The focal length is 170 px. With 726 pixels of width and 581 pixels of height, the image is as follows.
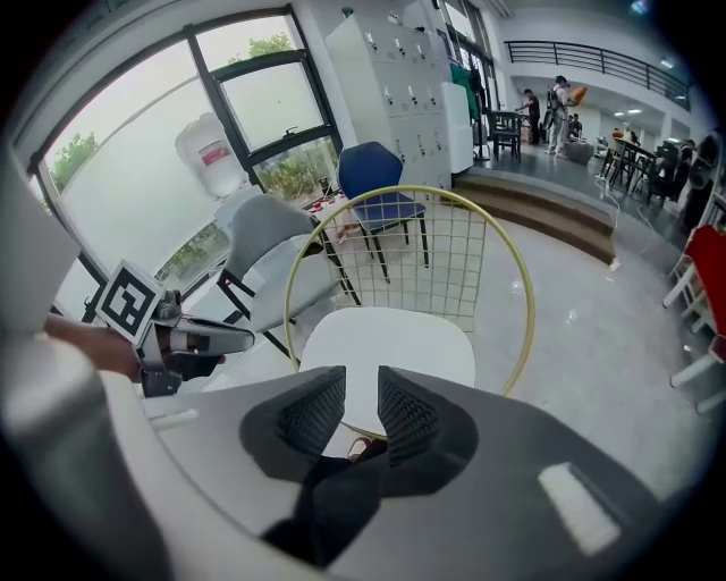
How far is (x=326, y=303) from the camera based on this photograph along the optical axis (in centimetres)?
119.0

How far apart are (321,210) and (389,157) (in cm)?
62.7

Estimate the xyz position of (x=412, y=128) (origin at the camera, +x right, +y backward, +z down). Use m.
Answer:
(0.388, -1.077, -1.256)

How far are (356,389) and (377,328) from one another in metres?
0.160

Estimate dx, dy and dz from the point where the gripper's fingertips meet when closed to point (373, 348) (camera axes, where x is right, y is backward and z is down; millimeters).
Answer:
(30, -298, 106)

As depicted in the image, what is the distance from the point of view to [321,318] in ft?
3.643

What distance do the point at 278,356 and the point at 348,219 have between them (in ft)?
3.845

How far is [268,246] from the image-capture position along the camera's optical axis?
82.3 centimetres

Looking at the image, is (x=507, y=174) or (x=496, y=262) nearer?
(x=496, y=262)

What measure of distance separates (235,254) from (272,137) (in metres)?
1.210

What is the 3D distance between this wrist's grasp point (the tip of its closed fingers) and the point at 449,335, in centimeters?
34.0

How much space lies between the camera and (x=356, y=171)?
99.9 centimetres

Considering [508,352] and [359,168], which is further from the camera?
[359,168]

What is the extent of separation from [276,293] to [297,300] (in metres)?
0.166

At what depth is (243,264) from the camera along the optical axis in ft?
2.401

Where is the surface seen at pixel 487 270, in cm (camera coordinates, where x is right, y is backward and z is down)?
(81.0, -98.9, -8.8)

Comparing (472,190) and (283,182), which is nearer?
(283,182)

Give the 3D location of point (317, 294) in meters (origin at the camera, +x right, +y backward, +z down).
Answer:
(-0.174, -0.618, 0.038)

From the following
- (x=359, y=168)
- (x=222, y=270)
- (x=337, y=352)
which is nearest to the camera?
(x=337, y=352)

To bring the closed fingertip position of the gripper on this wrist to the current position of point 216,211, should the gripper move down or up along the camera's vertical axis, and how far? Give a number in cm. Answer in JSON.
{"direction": "up", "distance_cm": 43.6}

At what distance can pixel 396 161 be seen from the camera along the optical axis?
987mm

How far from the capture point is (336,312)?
48.7 cm

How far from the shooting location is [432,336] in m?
0.384

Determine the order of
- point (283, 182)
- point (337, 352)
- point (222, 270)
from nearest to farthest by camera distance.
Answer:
point (337, 352), point (222, 270), point (283, 182)

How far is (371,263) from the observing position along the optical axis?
1360mm

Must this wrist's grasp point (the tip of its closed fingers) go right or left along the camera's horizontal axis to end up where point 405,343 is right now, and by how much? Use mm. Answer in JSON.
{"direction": "right", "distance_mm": 107}

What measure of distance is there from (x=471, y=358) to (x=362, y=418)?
0.851 feet
